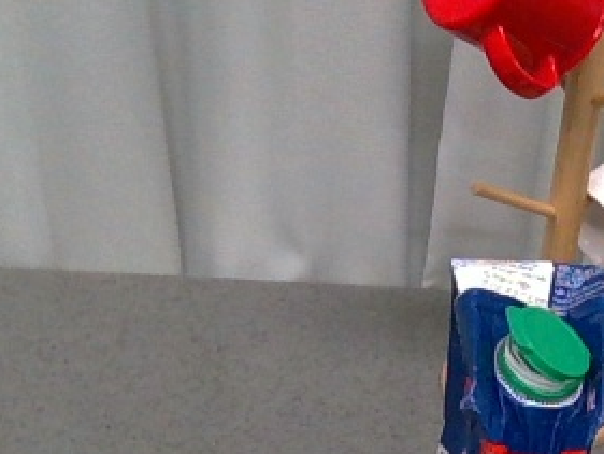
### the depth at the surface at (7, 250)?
0.745 meters.

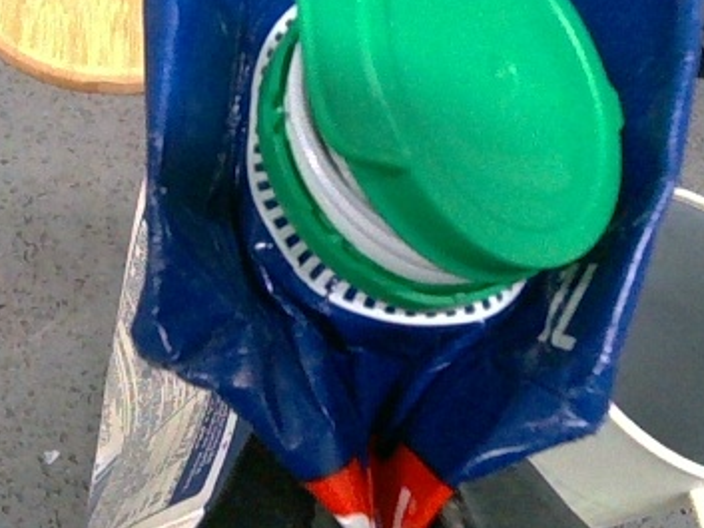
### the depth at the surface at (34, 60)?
0.300 meters.

